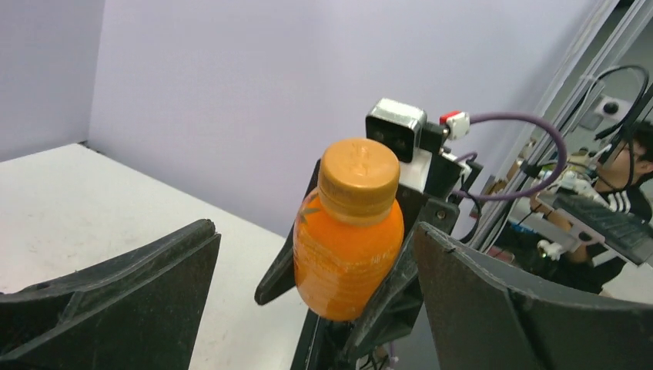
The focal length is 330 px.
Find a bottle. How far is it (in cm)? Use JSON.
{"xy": [347, 235], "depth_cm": 16.9}
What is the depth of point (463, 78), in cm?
75.5
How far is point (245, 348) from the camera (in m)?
0.531
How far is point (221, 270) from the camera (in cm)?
66.2
